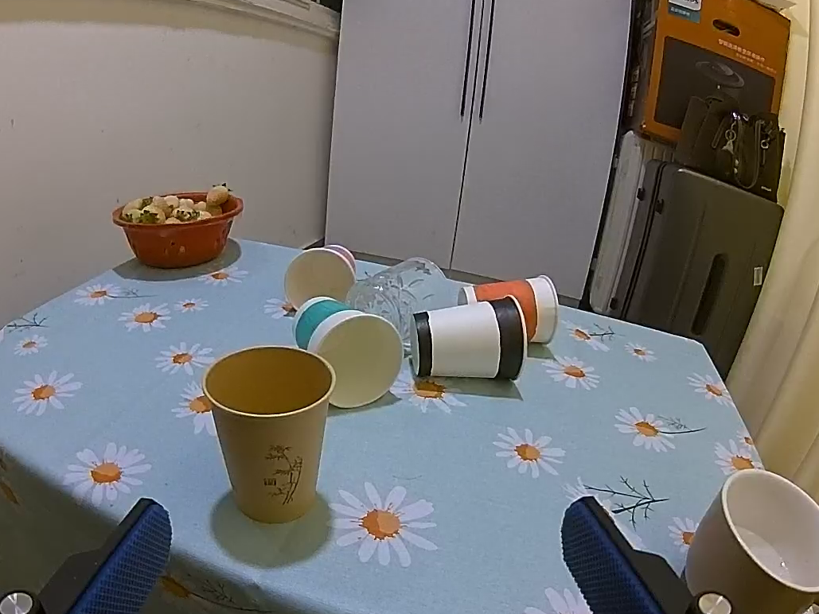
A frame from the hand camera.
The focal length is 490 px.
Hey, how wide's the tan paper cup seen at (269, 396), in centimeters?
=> 5.6 centimeters.
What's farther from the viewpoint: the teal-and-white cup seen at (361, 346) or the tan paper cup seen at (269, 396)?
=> The teal-and-white cup.
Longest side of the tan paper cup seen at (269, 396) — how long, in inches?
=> 4.0 inches.
